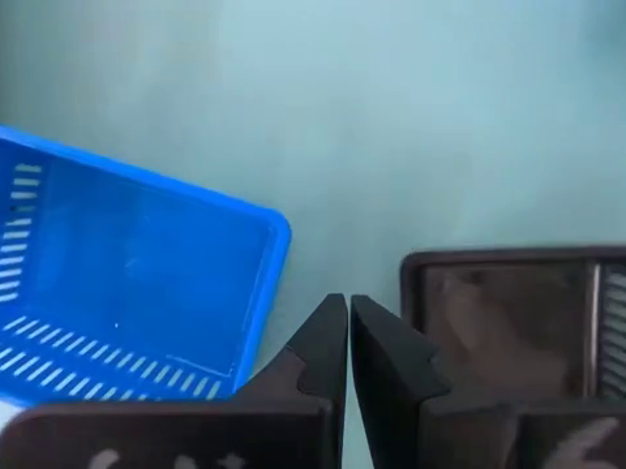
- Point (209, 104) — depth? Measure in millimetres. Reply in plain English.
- Measured from the camera, point (209, 104) is 212 mm away.
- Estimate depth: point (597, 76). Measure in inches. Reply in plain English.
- Relative to the camera, point (597, 76) sits at a depth of 7.7 in.
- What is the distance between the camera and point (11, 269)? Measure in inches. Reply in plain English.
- The depth of point (11, 269) is 8.6 in.
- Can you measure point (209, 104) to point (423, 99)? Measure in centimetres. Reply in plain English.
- The estimated distance from point (423, 99) to point (209, 104) is 10.5 cm.
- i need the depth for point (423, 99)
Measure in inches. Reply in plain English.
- The distance between the lens and point (423, 99) is 8.0 in.
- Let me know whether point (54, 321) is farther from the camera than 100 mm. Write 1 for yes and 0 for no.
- 1
